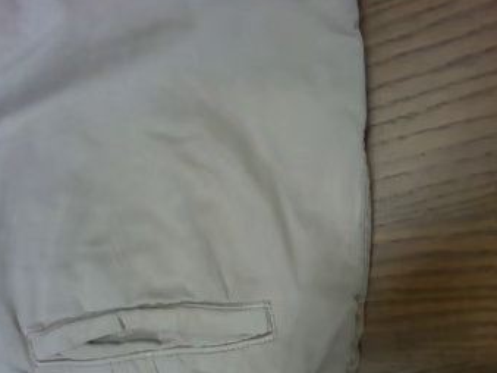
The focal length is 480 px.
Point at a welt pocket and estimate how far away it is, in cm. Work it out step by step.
Pixel: (178, 328)
Edges: (148, 306), (152, 354)
Size in the image = √((152 - 148)² + (354 - 306)²) = 48 px
Real size ≈ 2.9 cm
Distance = focal length × real size / size in the image = 480 × 2.9 / 48 = 29.0 cm
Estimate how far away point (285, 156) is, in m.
0.255
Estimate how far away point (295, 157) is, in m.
0.254
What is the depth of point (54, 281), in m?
0.293
